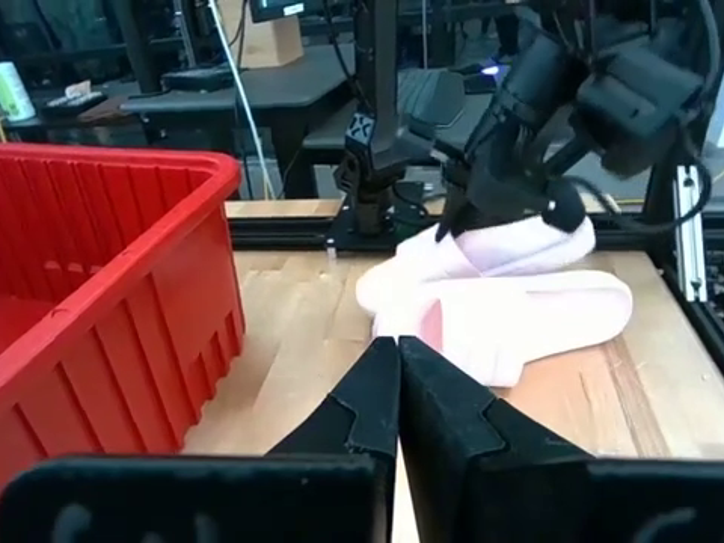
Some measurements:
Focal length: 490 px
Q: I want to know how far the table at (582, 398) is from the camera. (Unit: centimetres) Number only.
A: 44.4
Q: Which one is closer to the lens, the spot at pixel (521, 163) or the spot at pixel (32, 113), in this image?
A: spot at pixel (521, 163)
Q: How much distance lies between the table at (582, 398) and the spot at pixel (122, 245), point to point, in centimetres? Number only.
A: 49.5
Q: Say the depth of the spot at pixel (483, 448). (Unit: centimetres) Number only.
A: 6.0
